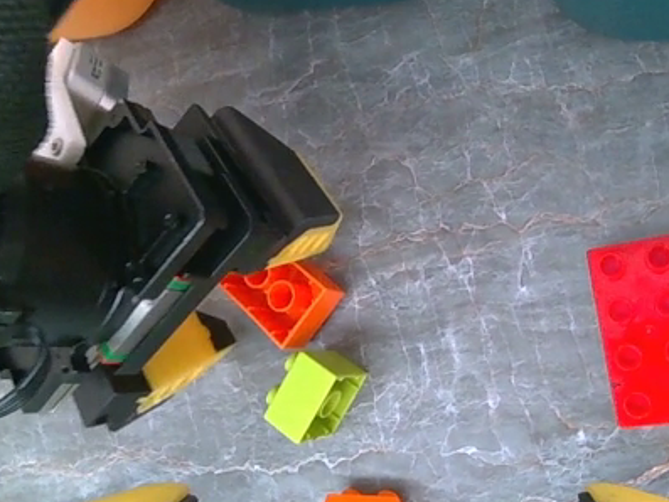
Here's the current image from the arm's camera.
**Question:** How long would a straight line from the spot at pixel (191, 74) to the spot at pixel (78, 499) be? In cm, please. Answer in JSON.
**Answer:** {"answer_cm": 22.4}

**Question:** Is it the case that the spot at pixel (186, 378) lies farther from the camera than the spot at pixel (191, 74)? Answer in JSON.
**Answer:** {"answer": false}

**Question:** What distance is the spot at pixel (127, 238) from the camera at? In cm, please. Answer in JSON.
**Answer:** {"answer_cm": 19.8}

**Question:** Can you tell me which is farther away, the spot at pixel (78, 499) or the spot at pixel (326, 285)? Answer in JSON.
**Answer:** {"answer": "spot at pixel (78, 499)"}

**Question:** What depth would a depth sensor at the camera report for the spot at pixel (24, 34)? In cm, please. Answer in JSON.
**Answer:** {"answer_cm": 12.2}

